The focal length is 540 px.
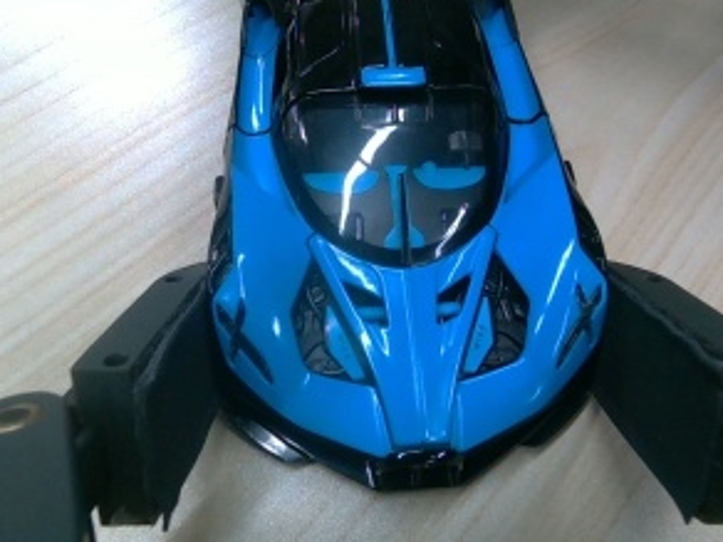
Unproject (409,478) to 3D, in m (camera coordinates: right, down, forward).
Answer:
(0.007, 0.029, 0.076)

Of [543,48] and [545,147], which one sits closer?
[545,147]

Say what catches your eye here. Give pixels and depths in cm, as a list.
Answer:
- car [399,211]: 8.5 cm

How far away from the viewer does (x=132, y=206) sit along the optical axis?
124 millimetres

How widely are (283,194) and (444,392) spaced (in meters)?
0.040

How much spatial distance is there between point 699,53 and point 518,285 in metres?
0.124

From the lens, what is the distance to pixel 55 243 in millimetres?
119

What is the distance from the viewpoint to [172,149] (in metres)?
0.133

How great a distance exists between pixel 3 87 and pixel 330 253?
0.392 ft

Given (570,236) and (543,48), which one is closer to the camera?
(570,236)

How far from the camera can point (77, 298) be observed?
0.369 feet

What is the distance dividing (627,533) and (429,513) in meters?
0.034

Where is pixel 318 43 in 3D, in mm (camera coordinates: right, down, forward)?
(-8, -40, 94)

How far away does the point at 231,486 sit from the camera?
9.5 cm

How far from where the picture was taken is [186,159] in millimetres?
131

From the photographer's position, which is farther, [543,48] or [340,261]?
[543,48]

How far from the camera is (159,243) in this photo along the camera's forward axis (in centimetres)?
11.9

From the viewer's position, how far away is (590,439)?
0.330ft
